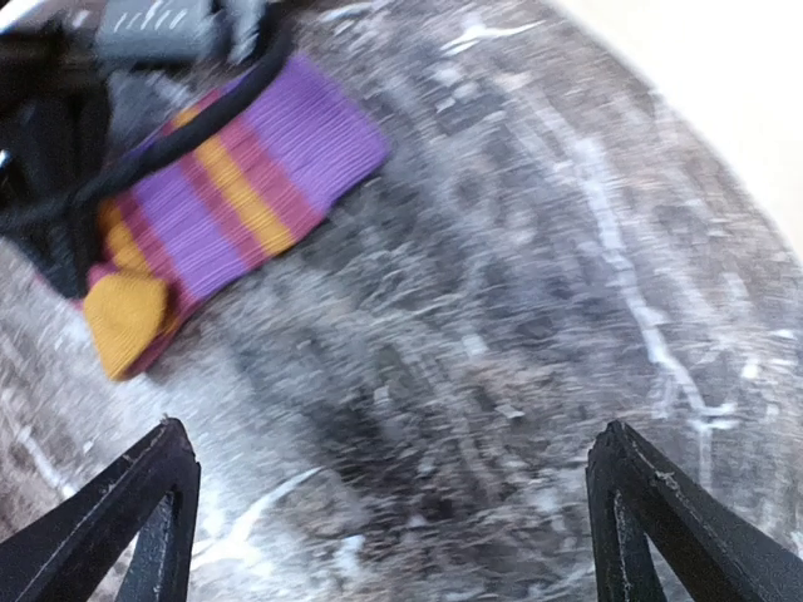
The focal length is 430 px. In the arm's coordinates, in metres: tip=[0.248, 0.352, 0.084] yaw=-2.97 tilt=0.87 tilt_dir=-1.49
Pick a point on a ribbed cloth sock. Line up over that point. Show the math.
Ribbed cloth sock: at (202, 222)
Where the gripper would land: (373, 435)
Gap right in the picture ~ -0.068 m
Gap up in the picture ~ 0.077 m
Picture right, in the arm's axes = (cos(yaw), sin(yaw)) = (cos(-2.97), sin(-2.97)) = (-0.985, -0.171)
Picture up, in the arm's axes = (-sin(yaw), cos(yaw)) = (0.171, -0.985)
Move = gap right * picture right + gap up * picture up = -0.068 * (-0.985, -0.171) + 0.077 * (0.171, -0.985) = (0.080, -0.064) m
Target = tip + move = (0.248, 0.352) + (0.080, -0.064) = (0.328, 0.288) m
Distance to move = sqrt(0.080**2 + (-0.064)**2) = 0.102 m
Lined up before the move (within 0.02 m)? 0.102 >= 0.02, so no
